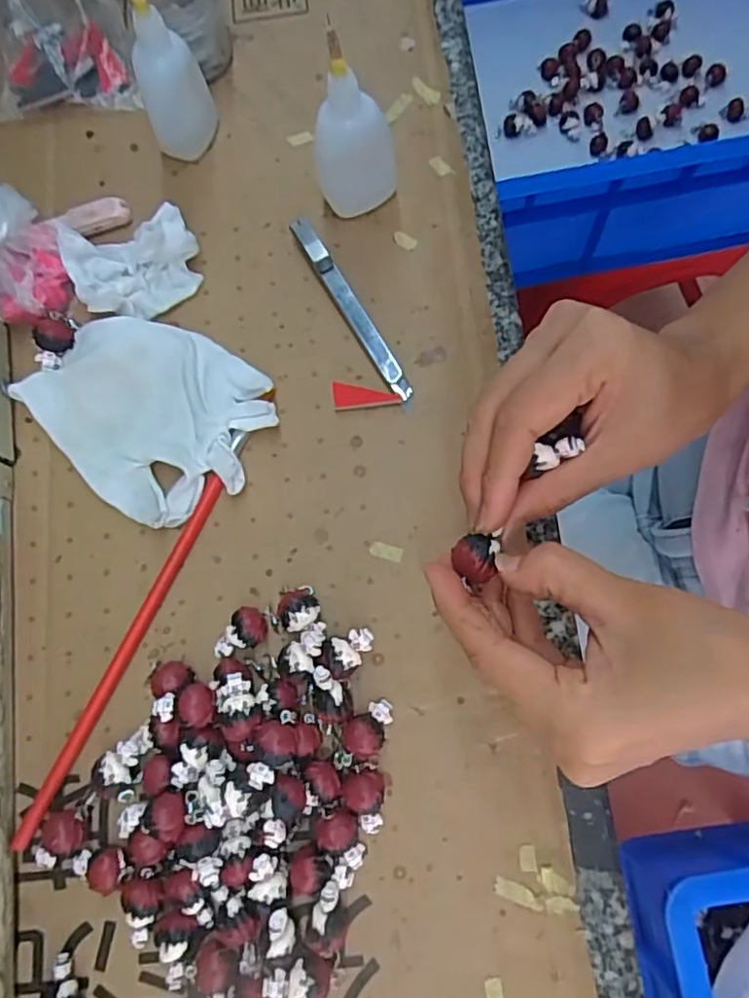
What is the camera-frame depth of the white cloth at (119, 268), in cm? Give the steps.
Edges: (59, 252), (199, 252)
Actual span across the view ≈ 7.8 cm
Span in the image = 199 - 59 = 140 px
Focal length ≈ 650 px
Distance from the camera = focal length · actual span / span in the image = 650 · 7.8 / 140 = 36.2 cm
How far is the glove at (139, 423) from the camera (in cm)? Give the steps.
Edges: (88, 323), (237, 495)
Actual span across the view ≈ 12.4 cm
Span in the image = √((237 - 88)² + (495 - 323)²) = 228 px
Distance from the camera = focal length · actual span / span in the image = 650 · 12.4 / 228 = 35.4 cm
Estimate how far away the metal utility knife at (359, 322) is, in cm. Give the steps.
Edges: (295, 220), (408, 400)
Actual span across the view ≈ 12.0 cm
Span in the image = √((408 - 295)² + (400 - 220)²) = 213 px
Distance from the camera = focal length · actual span / span in the image = 650 · 12.0 / 213 = 36.6 cm
